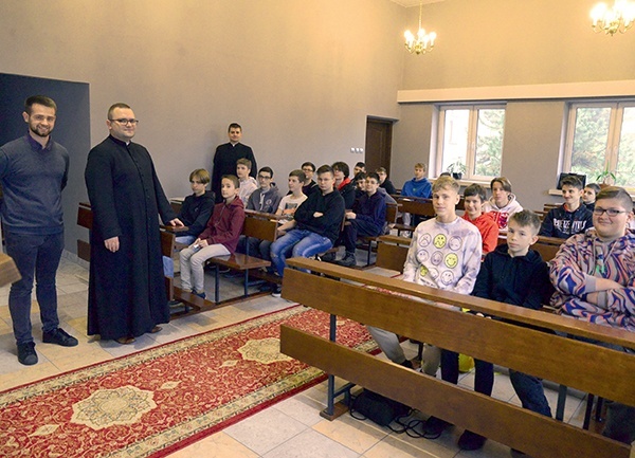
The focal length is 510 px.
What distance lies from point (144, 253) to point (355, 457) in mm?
1855

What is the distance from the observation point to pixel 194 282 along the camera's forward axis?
409 centimetres

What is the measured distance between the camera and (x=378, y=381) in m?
2.38

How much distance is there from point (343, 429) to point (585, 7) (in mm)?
7667

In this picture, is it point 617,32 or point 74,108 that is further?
point 617,32

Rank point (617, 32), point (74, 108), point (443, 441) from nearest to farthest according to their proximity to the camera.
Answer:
point (443, 441)
point (74, 108)
point (617, 32)

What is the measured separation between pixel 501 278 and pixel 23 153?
8.95 ft

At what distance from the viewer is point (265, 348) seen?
3.36m

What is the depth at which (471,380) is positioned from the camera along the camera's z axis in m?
3.04

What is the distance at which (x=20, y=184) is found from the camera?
3000 mm

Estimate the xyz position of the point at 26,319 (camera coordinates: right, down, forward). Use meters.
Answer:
(-1.75, 0.55, 3.10)

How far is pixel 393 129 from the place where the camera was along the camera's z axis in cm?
1005

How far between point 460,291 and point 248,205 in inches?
135

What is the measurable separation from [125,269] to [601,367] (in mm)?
2658

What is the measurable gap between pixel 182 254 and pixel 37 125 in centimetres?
153

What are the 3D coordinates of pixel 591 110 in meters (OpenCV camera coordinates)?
(4.30, -1.86, 8.09)

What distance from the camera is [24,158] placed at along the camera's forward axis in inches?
117

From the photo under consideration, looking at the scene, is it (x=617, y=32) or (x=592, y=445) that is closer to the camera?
(x=592, y=445)

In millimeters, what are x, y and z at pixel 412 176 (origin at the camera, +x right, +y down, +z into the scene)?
(1816, -1015, 9875)

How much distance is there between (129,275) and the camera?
129 inches

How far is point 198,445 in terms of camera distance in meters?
2.29

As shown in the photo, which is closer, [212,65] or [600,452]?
[600,452]

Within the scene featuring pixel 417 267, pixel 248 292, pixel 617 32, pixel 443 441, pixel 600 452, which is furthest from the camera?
pixel 617 32
